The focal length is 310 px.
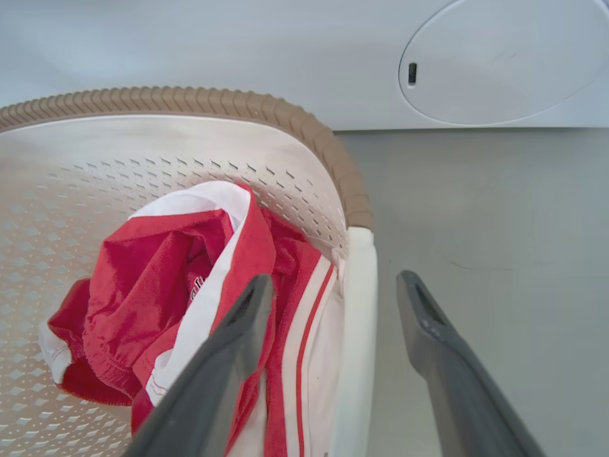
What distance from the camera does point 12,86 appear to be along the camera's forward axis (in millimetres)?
271

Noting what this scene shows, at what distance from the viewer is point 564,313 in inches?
8.69

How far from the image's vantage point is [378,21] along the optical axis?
0.519ft

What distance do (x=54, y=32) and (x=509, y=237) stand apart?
1.173 ft

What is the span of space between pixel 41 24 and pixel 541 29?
0.941 feet

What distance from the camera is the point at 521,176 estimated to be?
0.254 m

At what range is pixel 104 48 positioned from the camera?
0.685 ft

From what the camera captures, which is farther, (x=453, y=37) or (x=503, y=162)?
(x=503, y=162)

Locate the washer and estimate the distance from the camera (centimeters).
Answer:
[240, 51], 19.4 centimeters

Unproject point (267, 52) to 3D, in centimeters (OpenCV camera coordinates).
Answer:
(-2.2, -10.8, 19.2)

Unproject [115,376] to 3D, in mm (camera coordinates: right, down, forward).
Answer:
(-113, 89, 193)

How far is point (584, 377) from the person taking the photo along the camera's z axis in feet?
0.677

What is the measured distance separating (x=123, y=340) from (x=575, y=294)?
319mm

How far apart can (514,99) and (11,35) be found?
33.7 cm

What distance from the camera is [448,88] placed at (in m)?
0.197

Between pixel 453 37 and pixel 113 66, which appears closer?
pixel 453 37

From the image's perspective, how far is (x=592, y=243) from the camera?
0.227 meters
